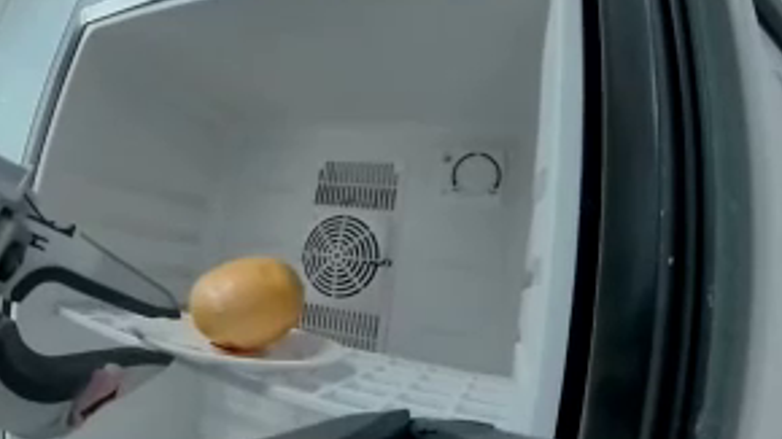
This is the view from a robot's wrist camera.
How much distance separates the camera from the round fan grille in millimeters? roughly 385 millimeters
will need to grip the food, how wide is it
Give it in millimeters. roughly 68 millimeters
